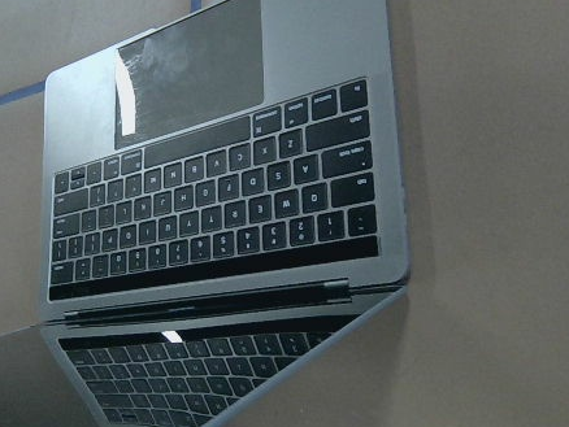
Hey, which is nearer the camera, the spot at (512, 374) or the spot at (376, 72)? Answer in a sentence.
When the spot at (512, 374) and the spot at (376, 72) are compared by distance to the camera, the closer is the spot at (512, 374).
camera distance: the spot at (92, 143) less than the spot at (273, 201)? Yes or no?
no
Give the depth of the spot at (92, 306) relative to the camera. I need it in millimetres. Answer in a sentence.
Along the camera's viewing axis, the spot at (92, 306) is 430mm out.
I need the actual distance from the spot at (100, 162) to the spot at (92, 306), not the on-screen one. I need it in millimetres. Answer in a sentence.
The spot at (100, 162) and the spot at (92, 306) sit about 111mm from each other.
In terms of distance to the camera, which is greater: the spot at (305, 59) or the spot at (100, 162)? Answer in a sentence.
Ranking the spot at (305, 59) and the spot at (100, 162) by depth, the farther comes out as the spot at (100, 162).
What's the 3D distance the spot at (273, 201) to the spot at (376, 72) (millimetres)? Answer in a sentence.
The distance of the spot at (273, 201) from the spot at (376, 72) is about 95mm.
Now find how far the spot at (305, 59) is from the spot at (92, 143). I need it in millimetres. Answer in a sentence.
The direct distance between the spot at (92, 143) and the spot at (305, 59) works out to 191mm.
